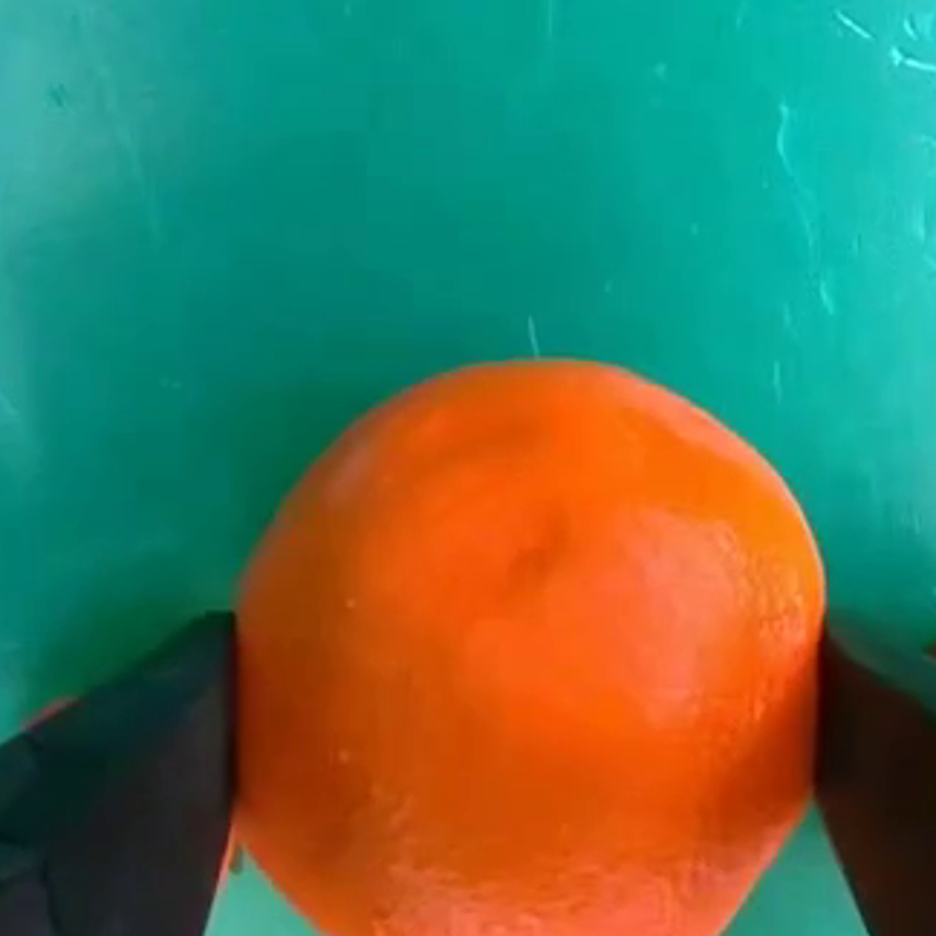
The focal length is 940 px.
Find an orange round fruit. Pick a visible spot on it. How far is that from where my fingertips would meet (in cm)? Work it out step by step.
Where the fingertips would meet: at (545, 665), depth: about 10.9 cm
Orange round fruit: at (533, 587), depth: about 8.7 cm
Ahead = object depth - fingertip depth = 8.7 - 10.9 = -2.2 cm
Right of the fingertips: about -0.3 cm
Down from the fingertips: about -1.1 cm
Straight-line distance = sqrt(ahead^2 + right^2 + down^2) = sqrt((-2.2)^2 + (-0.3)^2 + (-1.1)^2) = 2.5 cm
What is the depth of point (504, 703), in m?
0.086
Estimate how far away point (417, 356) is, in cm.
14.3
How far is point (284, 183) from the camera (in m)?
0.135
